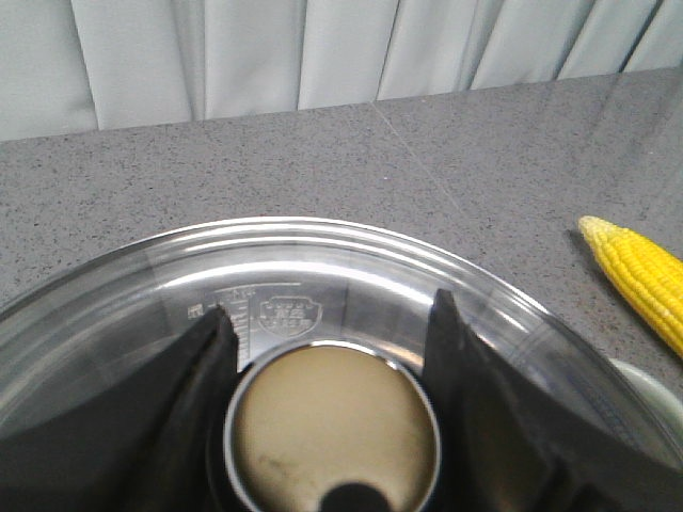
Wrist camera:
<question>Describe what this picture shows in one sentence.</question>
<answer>A dark two-fingered gripper is at the round tan knob of a shiny metal lid on a speckled grey surface, with a yellow ear of corn to the right and a pale curtain-like backdrop behind.</answer>
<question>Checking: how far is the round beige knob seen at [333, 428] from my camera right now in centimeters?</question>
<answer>approximately 9.5 cm</answer>
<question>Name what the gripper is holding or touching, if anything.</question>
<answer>The knob of a metal lid</answer>
